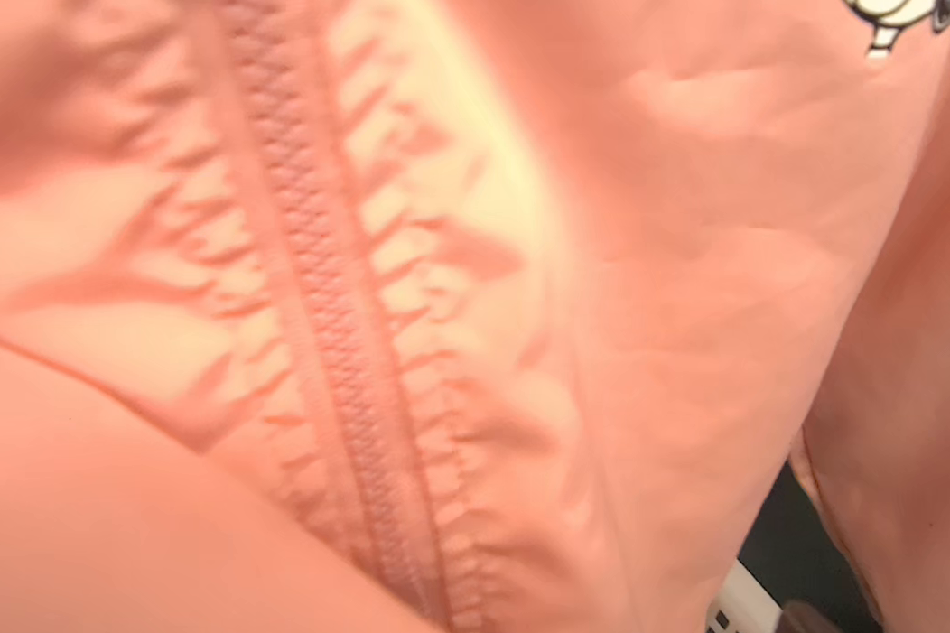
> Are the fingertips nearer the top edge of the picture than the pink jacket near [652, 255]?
No.
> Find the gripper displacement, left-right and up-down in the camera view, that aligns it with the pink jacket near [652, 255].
Right by 41 mm, up by 28 mm.
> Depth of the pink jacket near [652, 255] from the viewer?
Roughly 141 mm.
